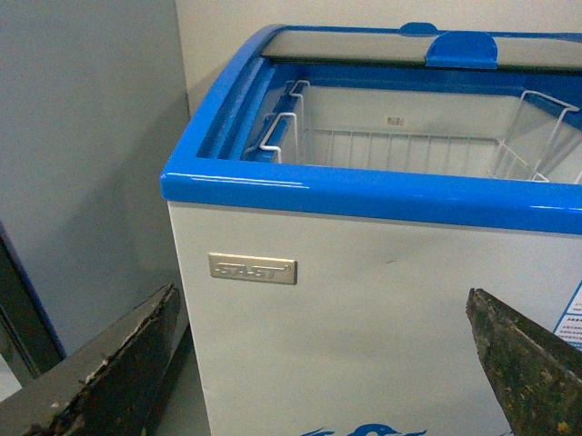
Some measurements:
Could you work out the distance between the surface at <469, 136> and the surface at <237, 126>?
0.569 m

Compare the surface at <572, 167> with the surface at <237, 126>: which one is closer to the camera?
the surface at <237, 126>

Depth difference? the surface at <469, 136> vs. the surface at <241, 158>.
0.404 m

